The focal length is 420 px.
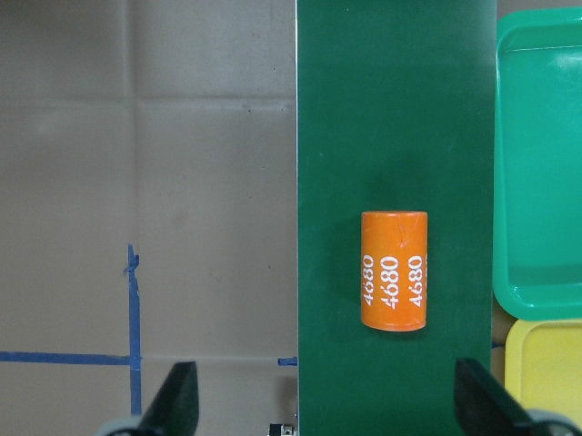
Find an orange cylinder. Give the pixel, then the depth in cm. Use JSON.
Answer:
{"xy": [393, 270], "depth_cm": 28.8}

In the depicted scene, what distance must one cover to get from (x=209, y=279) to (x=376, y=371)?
0.565ft

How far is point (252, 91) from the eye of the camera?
387 millimetres

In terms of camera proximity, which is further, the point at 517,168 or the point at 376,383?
the point at 517,168

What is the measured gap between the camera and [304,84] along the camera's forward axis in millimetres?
313

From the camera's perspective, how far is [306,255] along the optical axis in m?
0.320

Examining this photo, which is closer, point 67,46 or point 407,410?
point 407,410

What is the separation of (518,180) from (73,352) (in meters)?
0.451

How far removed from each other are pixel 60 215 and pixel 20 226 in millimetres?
42

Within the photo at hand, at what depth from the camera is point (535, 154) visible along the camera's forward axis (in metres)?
0.379

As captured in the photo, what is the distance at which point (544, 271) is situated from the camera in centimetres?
38.4

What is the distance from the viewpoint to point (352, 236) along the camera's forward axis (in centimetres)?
31.9

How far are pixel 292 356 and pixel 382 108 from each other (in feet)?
0.789

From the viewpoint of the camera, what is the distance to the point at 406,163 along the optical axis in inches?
12.41

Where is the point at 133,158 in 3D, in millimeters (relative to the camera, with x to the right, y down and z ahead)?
(-153, -53, 395)

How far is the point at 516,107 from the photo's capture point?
377 mm

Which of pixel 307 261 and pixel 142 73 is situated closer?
pixel 307 261

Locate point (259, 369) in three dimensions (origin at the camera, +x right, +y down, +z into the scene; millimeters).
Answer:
(-35, 147, 401)
